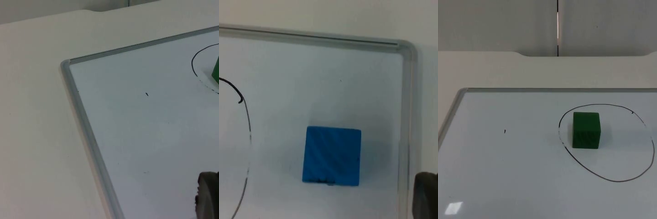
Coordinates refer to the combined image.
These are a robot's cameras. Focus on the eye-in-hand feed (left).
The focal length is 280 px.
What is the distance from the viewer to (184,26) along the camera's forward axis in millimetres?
677

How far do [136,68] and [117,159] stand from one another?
0.219 metres

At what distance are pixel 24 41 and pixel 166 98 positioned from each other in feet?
1.168

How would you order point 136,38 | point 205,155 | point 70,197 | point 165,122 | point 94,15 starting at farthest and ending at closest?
point 94,15 → point 136,38 → point 165,122 → point 205,155 → point 70,197

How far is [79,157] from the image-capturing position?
43.6 centimetres

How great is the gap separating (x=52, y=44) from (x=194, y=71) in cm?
31.5

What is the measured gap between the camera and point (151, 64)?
58.0 centimetres

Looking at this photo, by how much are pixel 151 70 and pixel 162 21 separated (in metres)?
0.192

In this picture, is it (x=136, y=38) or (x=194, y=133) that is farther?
(x=136, y=38)

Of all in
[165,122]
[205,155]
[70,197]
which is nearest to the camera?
[70,197]

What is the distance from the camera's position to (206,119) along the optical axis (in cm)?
47.9

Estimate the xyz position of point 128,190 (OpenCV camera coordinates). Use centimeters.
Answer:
(2.6, 11.4, 39.6)

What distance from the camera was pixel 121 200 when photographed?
38.6 centimetres

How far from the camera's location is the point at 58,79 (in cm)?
55.8

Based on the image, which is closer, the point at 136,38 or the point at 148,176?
the point at 148,176

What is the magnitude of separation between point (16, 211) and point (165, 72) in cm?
36.6

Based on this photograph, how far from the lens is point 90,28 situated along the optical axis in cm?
68.0

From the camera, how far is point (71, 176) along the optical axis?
0.414 m

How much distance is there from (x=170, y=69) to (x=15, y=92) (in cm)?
30.8

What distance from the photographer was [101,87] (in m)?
0.539

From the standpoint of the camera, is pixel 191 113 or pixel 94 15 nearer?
pixel 191 113

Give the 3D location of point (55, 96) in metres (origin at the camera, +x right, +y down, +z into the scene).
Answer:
(-0.102, -0.024, 0.526)

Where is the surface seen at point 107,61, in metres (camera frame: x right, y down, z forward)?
(-0.004, -0.100, 0.590)
